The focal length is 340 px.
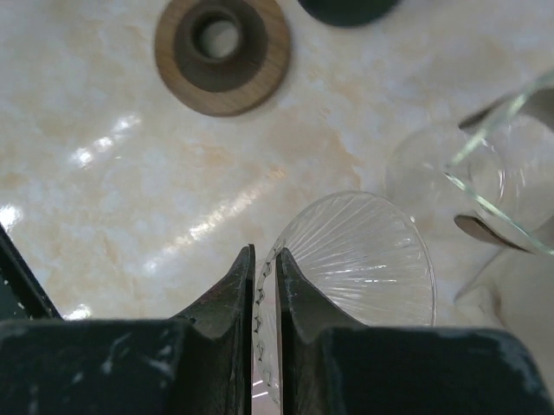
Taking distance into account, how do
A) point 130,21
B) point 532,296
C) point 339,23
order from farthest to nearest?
point 130,21, point 339,23, point 532,296

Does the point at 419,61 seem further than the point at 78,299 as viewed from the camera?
No

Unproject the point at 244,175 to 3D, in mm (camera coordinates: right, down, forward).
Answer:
(-24, -27, 257)

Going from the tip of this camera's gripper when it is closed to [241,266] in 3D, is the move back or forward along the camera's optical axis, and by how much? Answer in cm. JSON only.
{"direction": "back", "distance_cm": 3.2}

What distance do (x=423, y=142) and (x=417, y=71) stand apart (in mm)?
52

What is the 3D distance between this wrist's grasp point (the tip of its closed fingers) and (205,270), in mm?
126

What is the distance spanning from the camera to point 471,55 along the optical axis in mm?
243

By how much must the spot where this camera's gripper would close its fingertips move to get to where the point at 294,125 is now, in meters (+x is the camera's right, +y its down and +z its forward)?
(0.017, -0.083, 0.104)

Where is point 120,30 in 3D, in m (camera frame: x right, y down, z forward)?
(-0.122, -0.140, 0.262)

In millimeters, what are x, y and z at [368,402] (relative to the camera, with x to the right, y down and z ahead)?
(8, 18, 31)

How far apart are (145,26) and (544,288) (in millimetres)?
328

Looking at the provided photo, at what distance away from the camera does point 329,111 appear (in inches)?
9.88

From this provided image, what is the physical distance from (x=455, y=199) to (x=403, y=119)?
2.73 inches

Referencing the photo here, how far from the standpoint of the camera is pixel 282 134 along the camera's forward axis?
0.25 m

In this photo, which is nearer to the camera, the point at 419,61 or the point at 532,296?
the point at 532,296

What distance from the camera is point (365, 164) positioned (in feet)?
0.82

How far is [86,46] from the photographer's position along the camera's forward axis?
26.4 cm

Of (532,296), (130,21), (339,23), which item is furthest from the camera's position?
(130,21)

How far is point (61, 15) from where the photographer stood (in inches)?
10.43

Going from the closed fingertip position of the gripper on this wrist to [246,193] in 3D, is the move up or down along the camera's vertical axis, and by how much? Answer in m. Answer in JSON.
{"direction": "up", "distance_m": 0.033}

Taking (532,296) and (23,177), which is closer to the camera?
(532,296)

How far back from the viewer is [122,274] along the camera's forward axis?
26.6 cm

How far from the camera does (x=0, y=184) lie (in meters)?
0.27

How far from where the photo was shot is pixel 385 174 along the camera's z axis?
249mm

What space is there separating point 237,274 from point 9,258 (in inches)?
10.38

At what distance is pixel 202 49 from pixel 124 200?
129 millimetres

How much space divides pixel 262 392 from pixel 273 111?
8.38 inches
